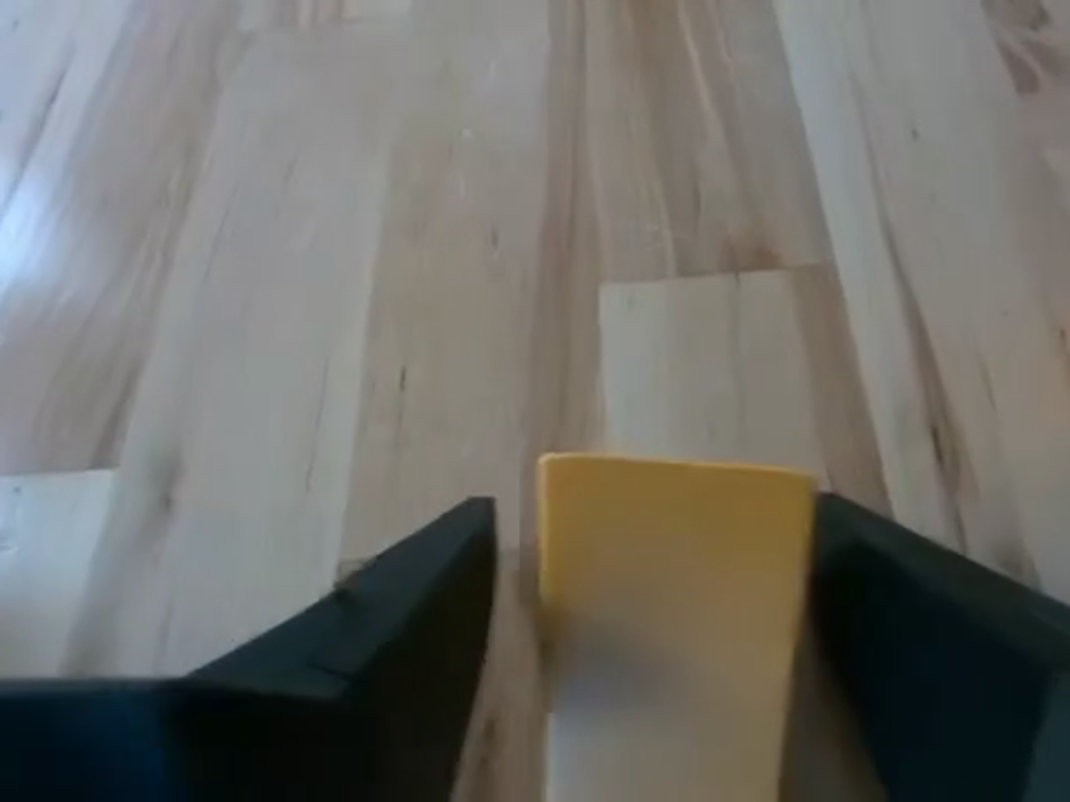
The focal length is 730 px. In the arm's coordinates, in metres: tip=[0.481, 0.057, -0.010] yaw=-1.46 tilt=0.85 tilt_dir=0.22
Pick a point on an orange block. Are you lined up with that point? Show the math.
Orange block: at (674, 602)
Spot straight below the gripper: (662, 533)
Error right in the image ~ 0.001 m
Error up in the image ~ -0.016 m
Image right, in the arm's axes = (cos(yaw), sin(yaw)) = (cos(-1.46), sin(-1.46)) = (0.111, -0.994)
Image up, in the arm's axes = (-sin(yaw), cos(yaw)) = (0.994, 0.111)
Move = error right * image right + error up * image up = 0.001 * (0.111, -0.994) + (-0.016) * (0.994, 0.111) = (-0.016, -0.003) m
New position = tip + move = (0.481, 0.057) + (-0.016, -0.003) = (0.465, 0.054) m
Distance to move = sqrt((-0.016)**2 + (-0.003)**2) = 0.016 m
Lined up (within 0.02 m)? 0.016 < 0.02, so yes
